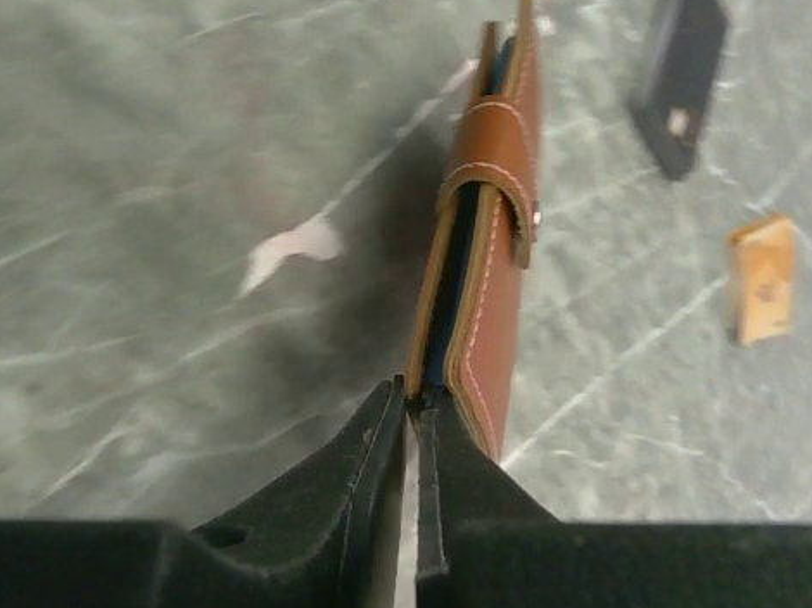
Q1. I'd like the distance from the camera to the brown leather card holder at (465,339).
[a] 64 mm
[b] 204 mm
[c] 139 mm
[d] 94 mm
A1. [c]

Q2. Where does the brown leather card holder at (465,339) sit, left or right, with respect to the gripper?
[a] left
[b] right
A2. [b]

